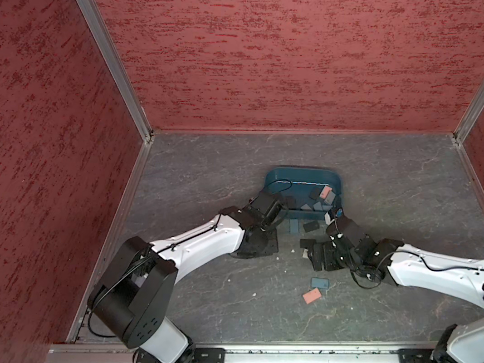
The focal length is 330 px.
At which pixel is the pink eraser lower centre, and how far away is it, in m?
(314, 295), 0.854 m
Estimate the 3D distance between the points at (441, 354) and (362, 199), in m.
0.49
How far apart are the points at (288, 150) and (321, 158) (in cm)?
12.5
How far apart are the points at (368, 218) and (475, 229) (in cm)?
32.5
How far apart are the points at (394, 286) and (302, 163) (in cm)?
59.4
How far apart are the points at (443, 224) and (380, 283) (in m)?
0.47
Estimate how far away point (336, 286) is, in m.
0.88
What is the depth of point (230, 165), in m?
1.14
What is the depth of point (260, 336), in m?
0.80
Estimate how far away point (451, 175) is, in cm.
112.5
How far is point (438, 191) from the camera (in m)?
1.08
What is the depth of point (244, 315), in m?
0.83
